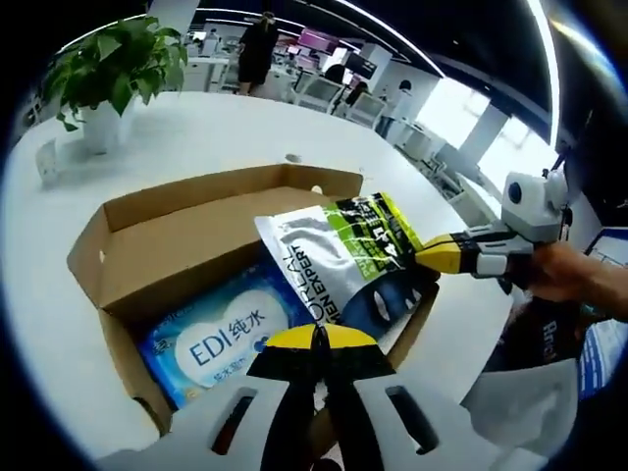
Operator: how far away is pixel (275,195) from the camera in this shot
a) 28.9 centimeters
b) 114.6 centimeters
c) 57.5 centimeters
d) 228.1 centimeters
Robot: a
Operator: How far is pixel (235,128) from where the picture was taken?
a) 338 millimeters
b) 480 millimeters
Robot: b
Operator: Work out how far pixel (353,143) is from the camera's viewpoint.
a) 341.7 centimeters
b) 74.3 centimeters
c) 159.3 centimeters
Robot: b
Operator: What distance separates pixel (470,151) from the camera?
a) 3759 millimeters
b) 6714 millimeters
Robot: a
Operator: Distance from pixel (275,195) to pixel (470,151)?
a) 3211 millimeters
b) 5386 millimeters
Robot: b
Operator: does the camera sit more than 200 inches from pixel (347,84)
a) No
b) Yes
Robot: a
